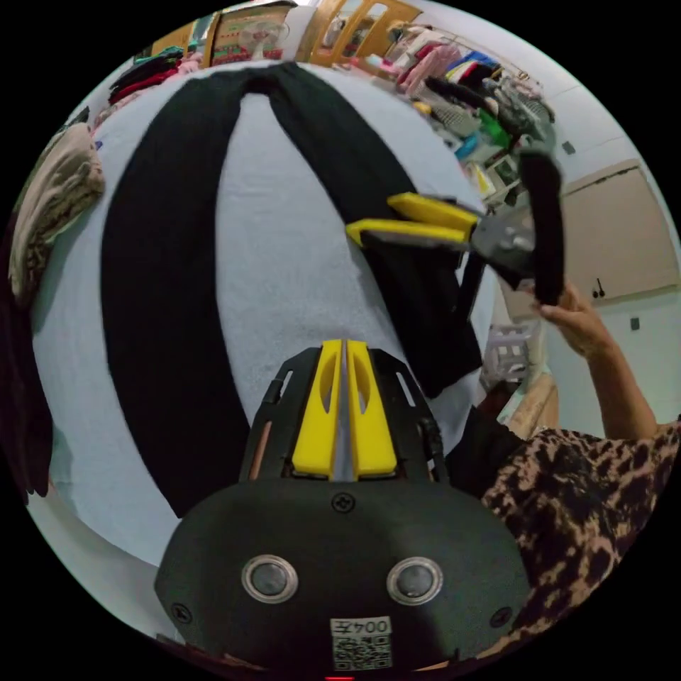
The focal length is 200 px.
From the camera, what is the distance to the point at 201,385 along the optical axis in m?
0.16

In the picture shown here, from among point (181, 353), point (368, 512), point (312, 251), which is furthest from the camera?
point (312, 251)

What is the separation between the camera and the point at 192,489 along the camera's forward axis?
141 millimetres

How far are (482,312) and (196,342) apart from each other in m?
0.41

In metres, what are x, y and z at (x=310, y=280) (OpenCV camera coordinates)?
(-0.034, -0.070, 0.202)

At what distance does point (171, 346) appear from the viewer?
149mm

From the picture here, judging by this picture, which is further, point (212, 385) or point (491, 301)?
point (491, 301)

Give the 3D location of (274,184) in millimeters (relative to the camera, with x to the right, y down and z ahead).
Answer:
(-86, -204, 193)

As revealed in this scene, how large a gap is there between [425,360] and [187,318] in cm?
27.2

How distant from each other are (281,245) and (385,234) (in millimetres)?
109

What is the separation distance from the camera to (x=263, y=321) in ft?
0.61

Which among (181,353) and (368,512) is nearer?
(368,512)

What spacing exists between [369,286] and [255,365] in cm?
15.2

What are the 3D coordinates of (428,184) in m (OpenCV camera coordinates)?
(0.162, -0.308, 0.280)

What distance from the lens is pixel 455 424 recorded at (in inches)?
10.40

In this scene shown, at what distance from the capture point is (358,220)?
223 mm

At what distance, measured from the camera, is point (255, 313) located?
18.2 cm

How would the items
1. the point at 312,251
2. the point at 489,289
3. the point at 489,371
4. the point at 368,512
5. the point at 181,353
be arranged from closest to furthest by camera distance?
1. the point at 368,512
2. the point at 181,353
3. the point at 312,251
4. the point at 489,289
5. the point at 489,371

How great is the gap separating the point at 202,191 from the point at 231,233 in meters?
0.08

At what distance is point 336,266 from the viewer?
213 millimetres

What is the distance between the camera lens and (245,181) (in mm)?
180

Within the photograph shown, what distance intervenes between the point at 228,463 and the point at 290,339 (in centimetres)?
14.3

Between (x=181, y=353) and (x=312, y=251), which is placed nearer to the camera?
(x=181, y=353)
